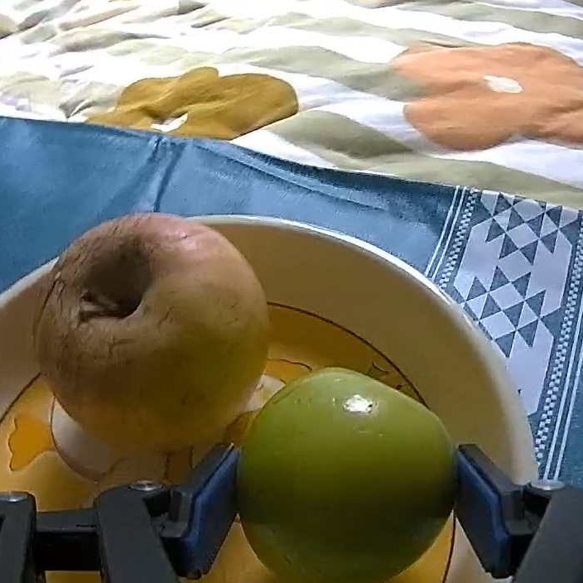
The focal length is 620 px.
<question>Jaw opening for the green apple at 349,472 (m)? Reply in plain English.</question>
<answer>Approximately 0.05 meters.</answer>
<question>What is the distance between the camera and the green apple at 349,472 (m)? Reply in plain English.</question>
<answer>Close to 0.12 meters.</answer>
